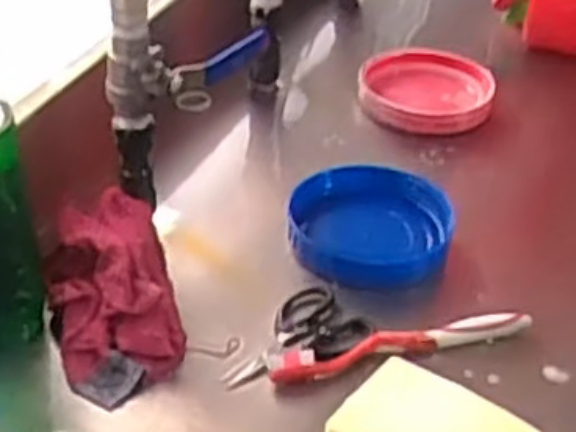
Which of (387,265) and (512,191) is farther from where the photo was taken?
(512,191)

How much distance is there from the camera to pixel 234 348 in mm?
676

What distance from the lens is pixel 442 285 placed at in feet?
2.343

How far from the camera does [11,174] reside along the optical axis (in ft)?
1.974

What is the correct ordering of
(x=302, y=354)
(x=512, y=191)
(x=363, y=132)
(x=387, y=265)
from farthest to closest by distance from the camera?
(x=363, y=132) > (x=512, y=191) > (x=387, y=265) > (x=302, y=354)

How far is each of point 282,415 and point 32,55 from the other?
1.121ft

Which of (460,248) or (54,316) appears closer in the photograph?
(54,316)

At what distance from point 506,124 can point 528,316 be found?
25.3 centimetres

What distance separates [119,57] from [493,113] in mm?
385

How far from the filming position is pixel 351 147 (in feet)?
2.940

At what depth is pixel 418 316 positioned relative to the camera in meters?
0.692

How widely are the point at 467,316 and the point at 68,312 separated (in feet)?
0.872

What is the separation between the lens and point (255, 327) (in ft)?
2.271

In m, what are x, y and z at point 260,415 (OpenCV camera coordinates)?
(-0.017, 0.125, 0.640)

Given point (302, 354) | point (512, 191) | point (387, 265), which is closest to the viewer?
point (302, 354)

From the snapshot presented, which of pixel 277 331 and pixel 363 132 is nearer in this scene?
pixel 277 331

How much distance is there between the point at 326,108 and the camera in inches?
39.84

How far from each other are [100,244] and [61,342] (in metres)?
0.070

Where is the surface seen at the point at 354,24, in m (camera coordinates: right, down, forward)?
(0.076, -0.220, 1.157)

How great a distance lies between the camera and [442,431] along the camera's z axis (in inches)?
22.79

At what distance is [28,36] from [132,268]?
21.2cm

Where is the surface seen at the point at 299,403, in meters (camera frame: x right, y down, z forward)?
(0.007, 0.118, 0.642)

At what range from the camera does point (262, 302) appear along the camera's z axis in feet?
2.332
